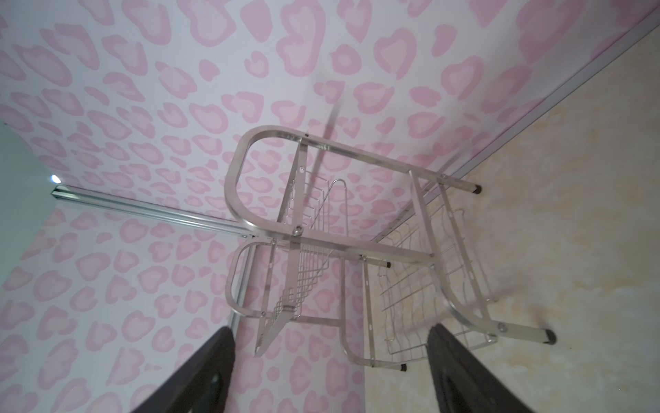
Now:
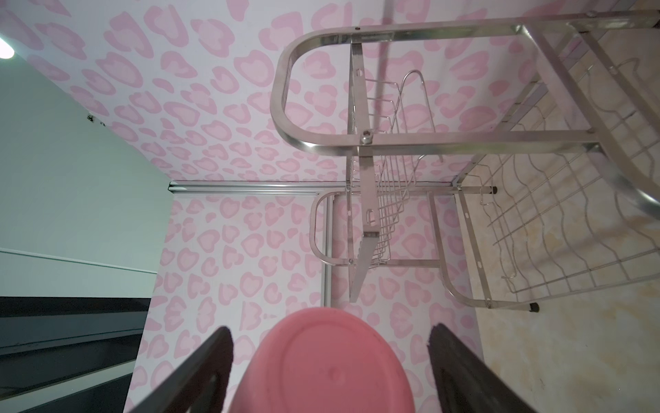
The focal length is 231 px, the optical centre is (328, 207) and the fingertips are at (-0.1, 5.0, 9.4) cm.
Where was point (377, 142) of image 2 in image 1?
[305, 235]
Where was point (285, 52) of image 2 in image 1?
[246, 135]
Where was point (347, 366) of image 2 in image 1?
out of view
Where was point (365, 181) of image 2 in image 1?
[291, 263]
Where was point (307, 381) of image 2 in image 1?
out of view
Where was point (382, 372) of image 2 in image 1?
out of view
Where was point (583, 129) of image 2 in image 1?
[428, 253]
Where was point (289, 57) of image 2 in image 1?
[249, 140]
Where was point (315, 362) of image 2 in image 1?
out of view
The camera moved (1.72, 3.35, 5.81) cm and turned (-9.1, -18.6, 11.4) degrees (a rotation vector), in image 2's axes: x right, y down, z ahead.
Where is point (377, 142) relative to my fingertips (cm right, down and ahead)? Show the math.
Match in image 1: (305, 235)
Lens distortion: small, but non-square pixels can throw off triangulation
Depth by eye ≈ 18.2 cm
Right of the camera ≈ 3.9 cm
Down from the camera ≈ -4.8 cm
From the fingertips = (right, down, depth) - fingertips = (3.9, -4.8, 18.2) - (-0.1, 5.0, 9.4) = (4.0, -9.8, 8.8) cm
Between the fingers? no
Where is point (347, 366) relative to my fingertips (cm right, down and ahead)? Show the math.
Match in image 1: out of view, so can't triangulate
Depth by eye ≈ 8.2 cm
Right of the camera ≈ 0.7 cm
Down from the camera ≈ 5.3 cm
From the fingertips = (right, down, depth) - fingertips = (0.7, 5.3, 8.2) - (-0.1, 5.0, 9.4) = (0.8, 0.3, -1.2) cm
Between the fingers? yes
